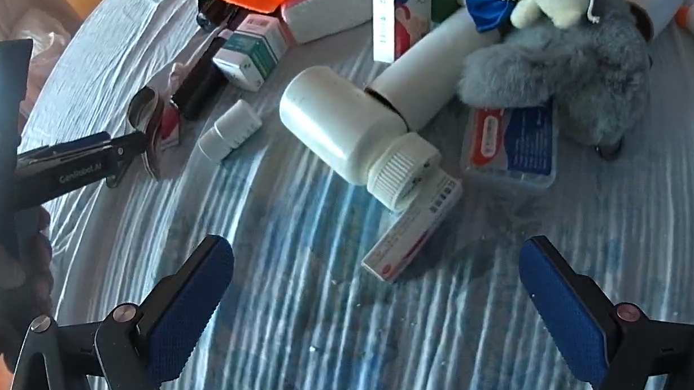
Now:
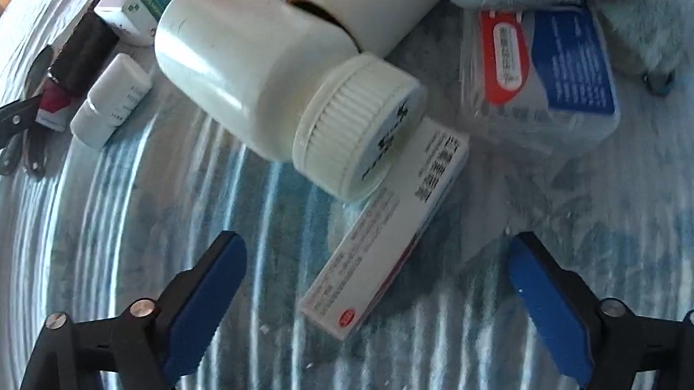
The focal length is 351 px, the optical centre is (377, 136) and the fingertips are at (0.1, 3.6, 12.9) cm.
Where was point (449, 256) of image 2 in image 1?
[447, 247]
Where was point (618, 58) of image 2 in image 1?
[575, 134]
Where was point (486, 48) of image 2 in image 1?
[478, 131]
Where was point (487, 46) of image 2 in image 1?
[478, 130]
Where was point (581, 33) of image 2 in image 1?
[540, 122]
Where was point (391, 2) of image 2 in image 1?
[427, 97]
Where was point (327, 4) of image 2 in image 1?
[391, 99]
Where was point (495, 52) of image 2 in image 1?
[482, 134]
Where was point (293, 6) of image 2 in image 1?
[370, 95]
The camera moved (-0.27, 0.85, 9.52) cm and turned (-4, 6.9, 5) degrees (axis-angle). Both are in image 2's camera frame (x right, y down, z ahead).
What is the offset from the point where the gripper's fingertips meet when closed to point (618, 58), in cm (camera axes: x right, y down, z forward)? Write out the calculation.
Match in image 1: (575, 134)
Lens distortion: too large to triangulate
Depth by eye ≈ 12.7 cm
Right of the camera ≈ 10.8 cm
Down from the camera ≈ -3.5 cm
From the fingertips = (right, down, depth) − fingertips = (10.8, -3.5, 12.7) − (0.1, 3.6, 12.9) = (10.7, -7.1, -0.2) cm
Would closing now pinch that exact spot? no
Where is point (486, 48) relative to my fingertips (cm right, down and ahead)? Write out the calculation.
Match in image 1: (478, 131)
Lens distortion: small
Without the rotation = (478, 131) rotated by (4, -6.9, -5) degrees = (432, 100)
Disparity in x = 432 − 486 = -54 px
Pixels from centre = 432 − 377 = 55 px
Depth = (focal length × move right − pixels from centre × move ahead) / disparity = (351 × (-0.27) − 55 × 9.52) / (-54) = (-94.77 − 523.6) / (-54) = -618.37 / (-54) = 11.5 cm
Right of the camera ≈ 3.8 cm
Down from the camera ≈ -3.1 cm
From the fingertips = (right, down, depth) − fingertips = (3.8, -3.1, 11.5) − (0.1, 3.6, 12.9) = (3.7, -6.7, -1.4) cm
Would closing now pinch that exact spot? no
